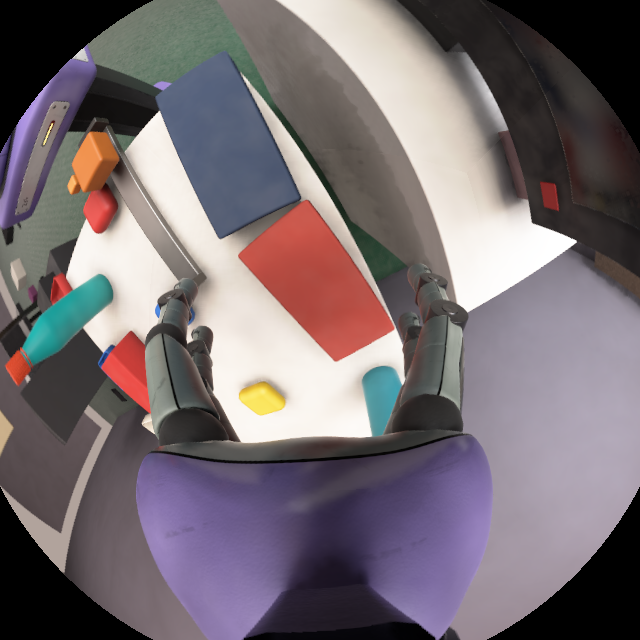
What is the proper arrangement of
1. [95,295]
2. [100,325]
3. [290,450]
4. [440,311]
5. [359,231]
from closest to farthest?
1. [290,450]
2. [440,311]
3. [95,295]
4. [100,325]
5. [359,231]

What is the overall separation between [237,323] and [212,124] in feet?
0.712

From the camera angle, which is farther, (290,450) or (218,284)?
(218,284)

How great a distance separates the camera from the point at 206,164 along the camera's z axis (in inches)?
5.16

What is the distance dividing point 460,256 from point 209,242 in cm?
24.9

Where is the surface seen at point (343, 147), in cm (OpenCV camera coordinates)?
(3.7, -27.3, 26.7)

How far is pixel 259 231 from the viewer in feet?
0.639

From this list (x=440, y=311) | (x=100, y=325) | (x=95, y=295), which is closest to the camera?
(x=440, y=311)

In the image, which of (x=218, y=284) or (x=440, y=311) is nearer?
(x=440, y=311)

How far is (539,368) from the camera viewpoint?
1.058ft

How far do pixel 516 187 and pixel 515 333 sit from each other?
19.53 inches

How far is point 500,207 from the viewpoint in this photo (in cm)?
13.8

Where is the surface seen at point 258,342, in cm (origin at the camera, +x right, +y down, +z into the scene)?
(-7.8, 2.9, 26.7)

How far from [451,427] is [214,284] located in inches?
9.66

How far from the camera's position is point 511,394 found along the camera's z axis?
1.111 ft

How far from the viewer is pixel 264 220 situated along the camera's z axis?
18.9 centimetres

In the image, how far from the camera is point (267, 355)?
0.279 meters

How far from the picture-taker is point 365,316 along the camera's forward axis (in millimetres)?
216

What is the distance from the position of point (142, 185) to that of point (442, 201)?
30.2 cm

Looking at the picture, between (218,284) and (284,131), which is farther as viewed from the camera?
(218,284)

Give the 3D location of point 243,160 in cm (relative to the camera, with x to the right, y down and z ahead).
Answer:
(-6.1, -12.7, 13.3)

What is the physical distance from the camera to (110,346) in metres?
0.262

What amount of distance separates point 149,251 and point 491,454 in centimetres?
65.7
